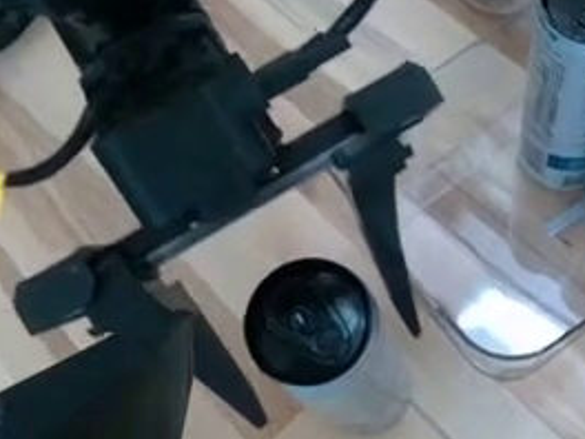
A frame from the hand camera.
Q: Hey, which is nearer the camera, pixel <462, 384> or pixel <415, 165>?
A: pixel <462, 384>
Q: Hey, which is nearer the camera, pixel <473, 23> or pixel <278, 366>?
A: pixel <278, 366>
Q: Hey, which is nearer the camera, pixel <187, 196> or pixel <470, 58>?
A: pixel <187, 196>
Q: What's the camera depth reading for pixel <264, 222>?
A: 500 mm
Q: Calculate the distance from pixel <264, 222> to pixel <415, 165>.
A: 111 mm
Q: From pixel <462, 384>, how far is pixel <187, 196>?
A: 236 mm
Q: How far is pixel <470, 58> from pixel <473, 23>?
A: 32 mm
